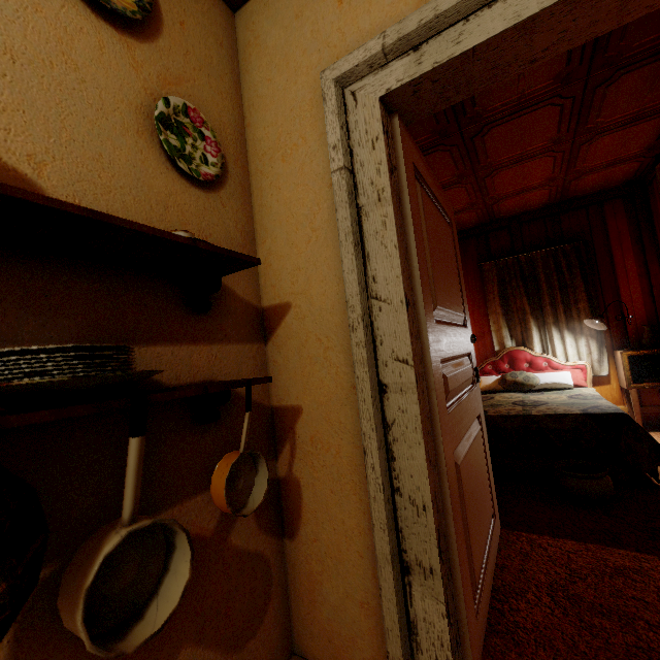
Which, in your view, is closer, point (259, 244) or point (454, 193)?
point (259, 244)

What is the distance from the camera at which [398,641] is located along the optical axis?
1.09m

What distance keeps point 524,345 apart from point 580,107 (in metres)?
2.88

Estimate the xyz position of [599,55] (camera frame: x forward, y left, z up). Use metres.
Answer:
(2.11, -1.73, 1.76)

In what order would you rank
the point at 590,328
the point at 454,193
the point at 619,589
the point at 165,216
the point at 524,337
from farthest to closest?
1. the point at 524,337
2. the point at 590,328
3. the point at 454,193
4. the point at 619,589
5. the point at 165,216

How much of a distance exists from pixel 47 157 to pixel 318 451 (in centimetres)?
126

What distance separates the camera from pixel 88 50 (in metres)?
1.00

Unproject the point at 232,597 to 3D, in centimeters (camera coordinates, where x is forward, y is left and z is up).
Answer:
(116, 34, -94)

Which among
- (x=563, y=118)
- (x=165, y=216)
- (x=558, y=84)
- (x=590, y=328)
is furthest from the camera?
(x=590, y=328)

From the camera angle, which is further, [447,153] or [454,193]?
[454,193]

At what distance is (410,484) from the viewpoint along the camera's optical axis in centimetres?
112

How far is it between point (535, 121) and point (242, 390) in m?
3.12

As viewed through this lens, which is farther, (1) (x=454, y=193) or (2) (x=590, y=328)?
(2) (x=590, y=328)

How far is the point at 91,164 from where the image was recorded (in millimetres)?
959

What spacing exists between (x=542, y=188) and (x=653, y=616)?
4.03 meters

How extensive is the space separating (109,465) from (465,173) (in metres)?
3.76

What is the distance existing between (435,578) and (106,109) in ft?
5.95

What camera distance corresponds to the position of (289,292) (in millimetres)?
1415

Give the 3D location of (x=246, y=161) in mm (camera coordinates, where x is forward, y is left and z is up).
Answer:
(1551, 390, 792)

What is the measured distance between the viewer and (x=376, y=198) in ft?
3.97

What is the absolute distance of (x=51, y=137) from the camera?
2.89 ft

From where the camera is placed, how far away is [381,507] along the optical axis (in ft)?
3.72

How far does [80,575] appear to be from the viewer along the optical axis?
63 cm
